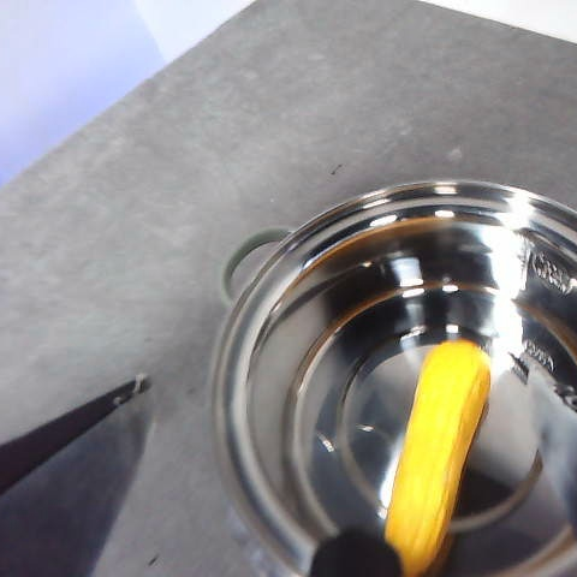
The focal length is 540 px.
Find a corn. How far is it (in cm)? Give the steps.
Location: (452, 385)
Edge pixels: (403, 450), (463, 465)
Apparent span = √((463 - 403)² + (465 - 450)²) = 62 px
Physical span ≈ 3.4 cm
Distance from the camera = focal length · physical span / apparent span = 540 · 3.4 / 62 = 29.6 cm
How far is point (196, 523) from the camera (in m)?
0.386
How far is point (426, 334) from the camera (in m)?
0.379
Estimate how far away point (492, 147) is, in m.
0.526
